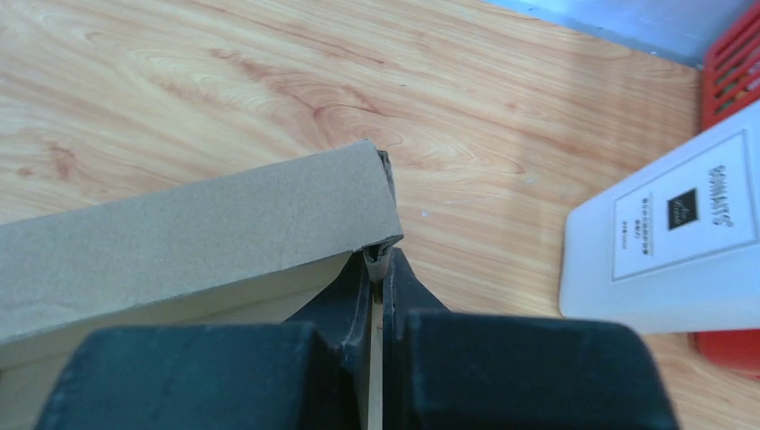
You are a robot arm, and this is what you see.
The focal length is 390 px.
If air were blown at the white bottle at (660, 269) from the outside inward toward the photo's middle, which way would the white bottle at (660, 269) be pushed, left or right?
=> left
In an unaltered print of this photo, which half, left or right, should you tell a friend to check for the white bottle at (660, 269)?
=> right
